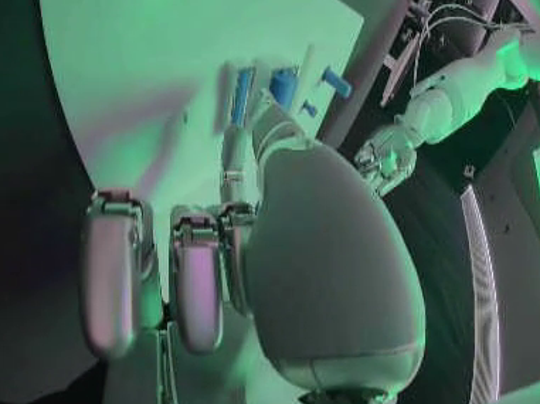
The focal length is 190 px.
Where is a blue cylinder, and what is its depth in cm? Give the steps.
Location: (284, 81)
Opposite edges: (269, 84), (294, 90)
Size in pixels = √((294 - 269)² + (90 - 84)²) = 26 px
True size ≈ 2.3 cm
Distance from the camera = focal length × true size / size in pixels = 190 × 2.3 / 26 = 16.8 cm
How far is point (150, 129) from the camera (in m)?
0.120
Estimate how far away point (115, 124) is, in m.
0.096
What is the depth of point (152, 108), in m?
0.112
